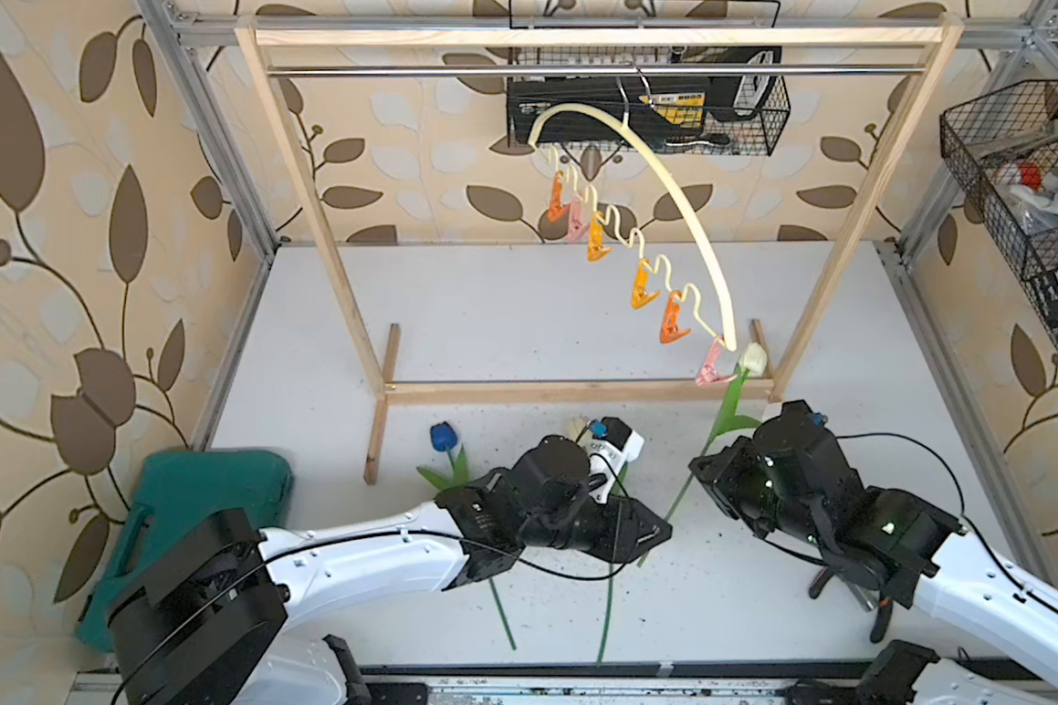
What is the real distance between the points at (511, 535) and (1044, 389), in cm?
79.7
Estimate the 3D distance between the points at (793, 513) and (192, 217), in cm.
94.1
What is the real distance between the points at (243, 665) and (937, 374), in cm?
104.8
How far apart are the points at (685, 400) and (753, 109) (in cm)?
43.1
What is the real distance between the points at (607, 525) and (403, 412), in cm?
42.8
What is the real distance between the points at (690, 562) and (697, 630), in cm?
8.3
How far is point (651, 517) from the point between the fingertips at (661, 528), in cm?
4.6
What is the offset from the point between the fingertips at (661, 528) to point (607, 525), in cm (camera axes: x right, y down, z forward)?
-6.8, -2.7, -7.4
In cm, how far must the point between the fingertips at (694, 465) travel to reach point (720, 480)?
11.1
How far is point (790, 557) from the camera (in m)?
0.674
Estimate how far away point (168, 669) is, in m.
0.430
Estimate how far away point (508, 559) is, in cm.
62.2
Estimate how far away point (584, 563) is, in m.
0.873
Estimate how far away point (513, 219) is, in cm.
122.7
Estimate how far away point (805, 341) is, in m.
0.897
